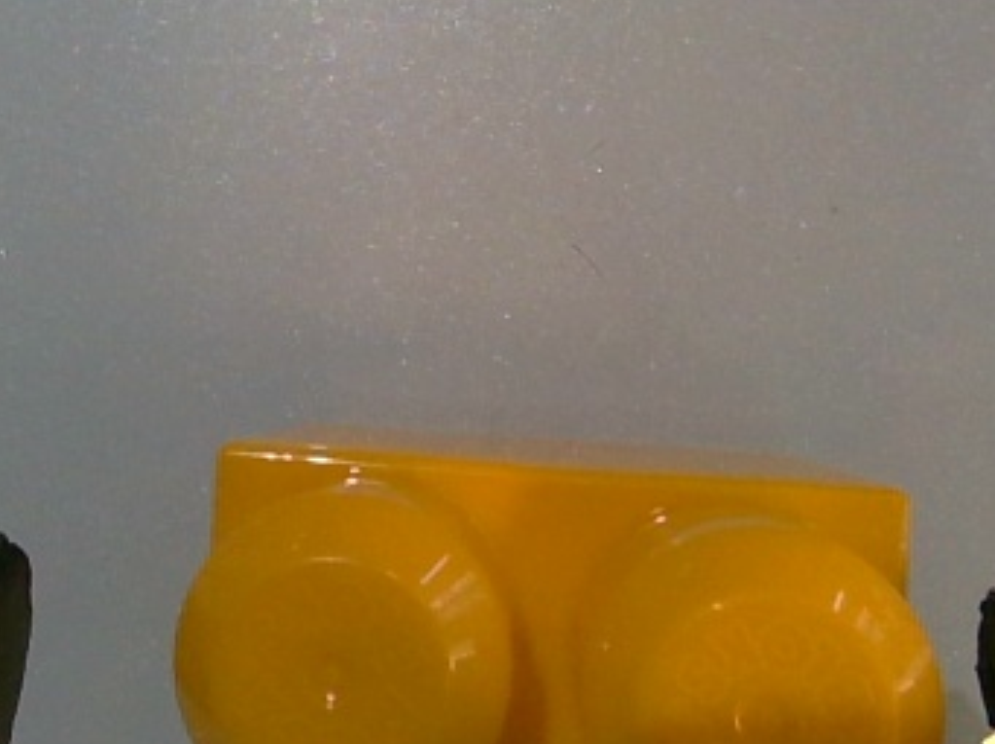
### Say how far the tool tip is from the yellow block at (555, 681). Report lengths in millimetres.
10 mm in a straight line.

